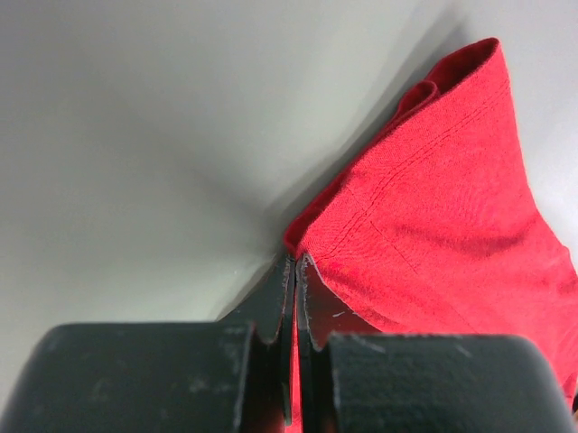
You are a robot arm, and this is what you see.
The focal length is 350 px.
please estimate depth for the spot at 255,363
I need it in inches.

About 1.6 inches.

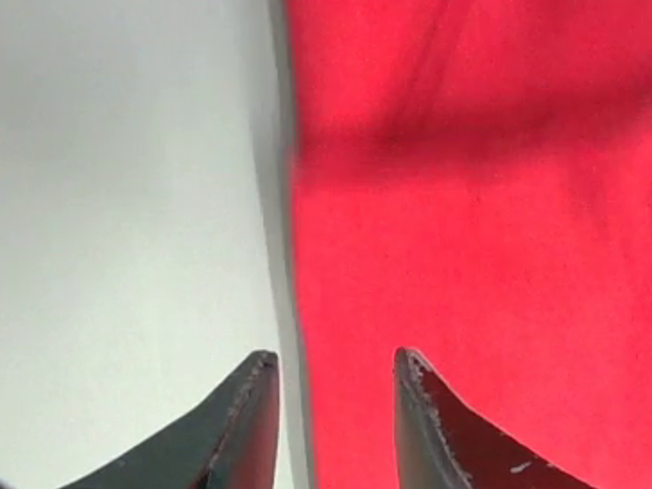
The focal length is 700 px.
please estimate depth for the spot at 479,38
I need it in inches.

About 8.9 inches.

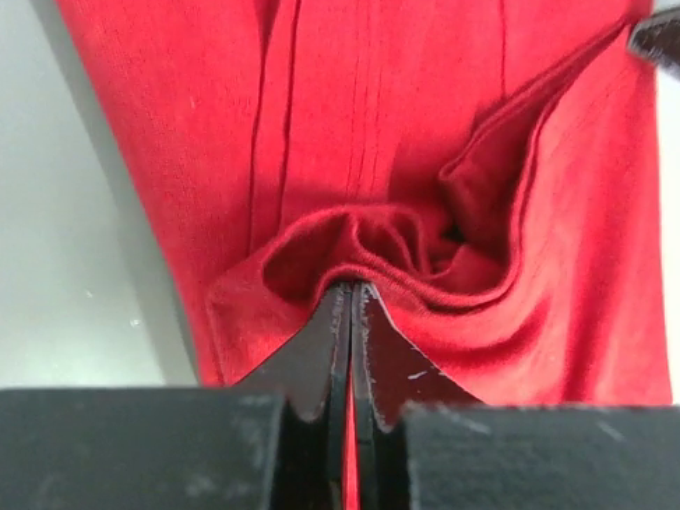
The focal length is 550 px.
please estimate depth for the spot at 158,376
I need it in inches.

About 6.4 inches.

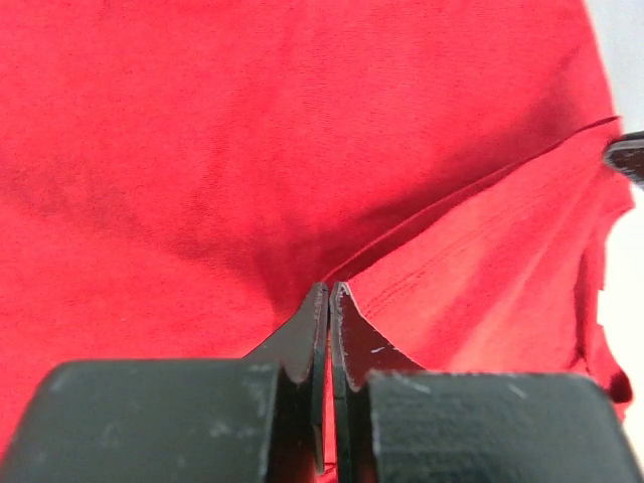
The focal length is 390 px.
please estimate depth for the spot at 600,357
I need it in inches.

About 11.4 inches.

